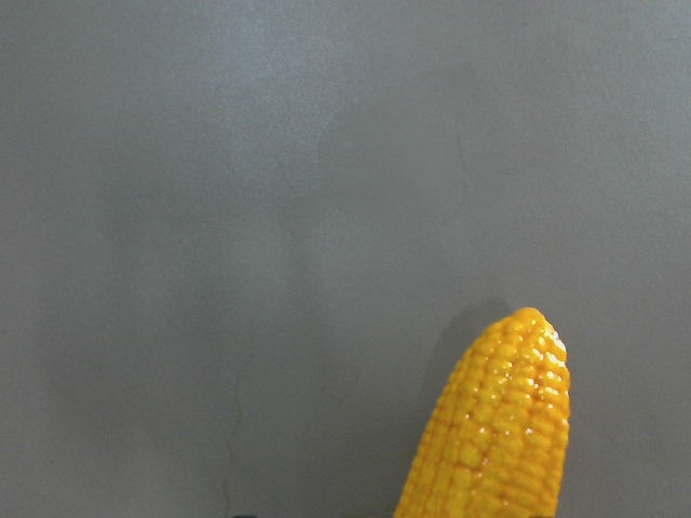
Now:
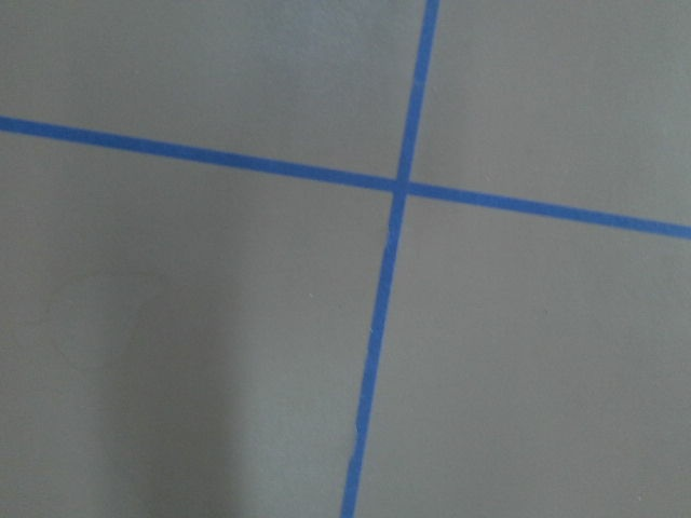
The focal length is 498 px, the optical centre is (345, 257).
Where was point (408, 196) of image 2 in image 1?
out of view
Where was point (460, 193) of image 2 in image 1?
out of view
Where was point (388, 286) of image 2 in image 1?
out of view
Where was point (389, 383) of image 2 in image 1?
out of view
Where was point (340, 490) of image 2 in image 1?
out of view
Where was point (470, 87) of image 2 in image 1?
out of view
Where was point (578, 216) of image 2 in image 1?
out of view
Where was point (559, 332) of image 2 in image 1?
out of view
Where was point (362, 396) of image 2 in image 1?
out of view
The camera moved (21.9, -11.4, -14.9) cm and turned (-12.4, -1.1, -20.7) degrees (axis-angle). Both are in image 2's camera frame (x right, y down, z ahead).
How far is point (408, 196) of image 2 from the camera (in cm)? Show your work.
Same point in image 1: out of view, so can't triangulate
Estimated depth ≈ 36.6 cm
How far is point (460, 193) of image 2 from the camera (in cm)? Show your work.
Same point in image 1: out of view, so can't triangulate
Estimated depth ≈ 36.9 cm
